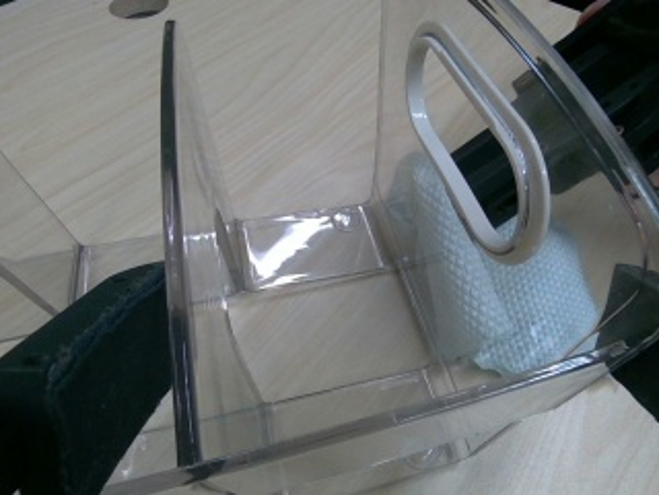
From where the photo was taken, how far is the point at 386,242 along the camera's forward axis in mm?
245

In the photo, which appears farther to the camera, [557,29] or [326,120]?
[557,29]

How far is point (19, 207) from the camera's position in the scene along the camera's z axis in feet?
0.87

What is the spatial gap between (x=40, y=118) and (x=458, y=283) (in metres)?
0.30

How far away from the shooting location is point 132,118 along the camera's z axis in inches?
12.16

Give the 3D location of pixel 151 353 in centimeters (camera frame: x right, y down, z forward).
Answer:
(-3.2, 1.9, 8.1)

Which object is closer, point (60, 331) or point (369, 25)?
point (60, 331)

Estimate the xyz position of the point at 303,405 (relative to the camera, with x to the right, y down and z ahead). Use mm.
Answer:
(-11, 69, 196)

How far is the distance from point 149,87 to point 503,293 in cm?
28.9

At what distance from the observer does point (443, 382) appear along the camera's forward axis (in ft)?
0.66

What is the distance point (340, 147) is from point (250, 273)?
0.11 m

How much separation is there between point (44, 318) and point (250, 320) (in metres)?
0.10

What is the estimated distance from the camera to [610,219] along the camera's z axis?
0.257ft

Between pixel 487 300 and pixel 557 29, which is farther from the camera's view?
pixel 557 29

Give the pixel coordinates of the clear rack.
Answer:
(328, 310)

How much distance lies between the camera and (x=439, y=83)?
1.081 ft

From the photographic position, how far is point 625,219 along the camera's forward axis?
0.245 ft

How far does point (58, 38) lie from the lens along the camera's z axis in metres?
0.37
